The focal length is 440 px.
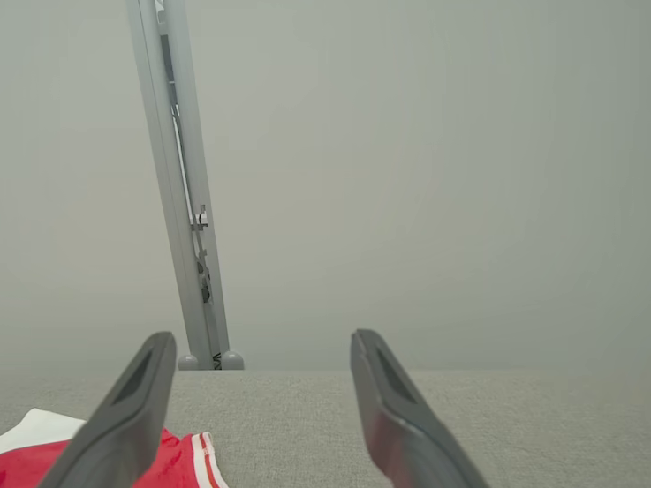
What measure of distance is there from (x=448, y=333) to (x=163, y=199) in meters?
0.48

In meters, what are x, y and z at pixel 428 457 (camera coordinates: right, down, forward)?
(0.017, 0.035, 0.073)

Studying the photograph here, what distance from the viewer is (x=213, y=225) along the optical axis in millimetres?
648

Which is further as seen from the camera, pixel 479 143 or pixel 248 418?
pixel 479 143

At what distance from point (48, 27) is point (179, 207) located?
30.7cm

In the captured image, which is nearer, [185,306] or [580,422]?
[580,422]

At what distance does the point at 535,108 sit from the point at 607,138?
97mm

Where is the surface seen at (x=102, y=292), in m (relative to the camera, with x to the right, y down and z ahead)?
(-0.373, 0.081, 0.679)

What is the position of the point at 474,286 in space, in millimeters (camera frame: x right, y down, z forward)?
(212, 63, 666)

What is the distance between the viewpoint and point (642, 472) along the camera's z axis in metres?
0.29

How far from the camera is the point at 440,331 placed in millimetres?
689

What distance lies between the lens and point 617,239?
63.9 cm

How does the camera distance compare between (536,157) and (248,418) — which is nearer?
(248,418)

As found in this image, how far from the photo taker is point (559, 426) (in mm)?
341

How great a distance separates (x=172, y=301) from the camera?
68.3cm

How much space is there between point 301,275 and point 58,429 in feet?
1.33

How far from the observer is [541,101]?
0.59 m

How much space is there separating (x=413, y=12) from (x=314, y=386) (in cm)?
45.9

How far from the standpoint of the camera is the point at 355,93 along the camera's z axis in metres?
0.59

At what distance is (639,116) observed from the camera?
0.59 m

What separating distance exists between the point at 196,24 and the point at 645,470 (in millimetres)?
633
